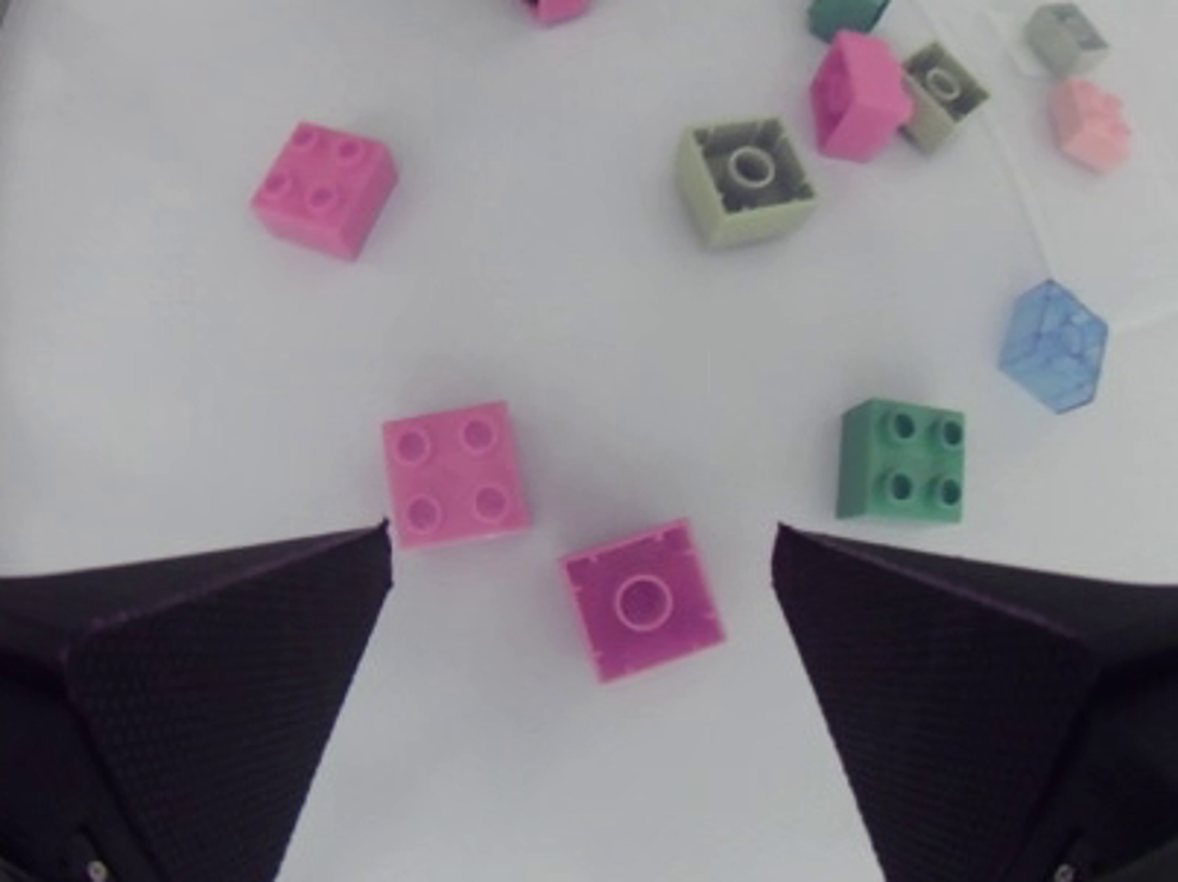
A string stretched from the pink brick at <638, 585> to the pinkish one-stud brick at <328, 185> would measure 13.2 cm.
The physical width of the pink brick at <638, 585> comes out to 2.9 cm.
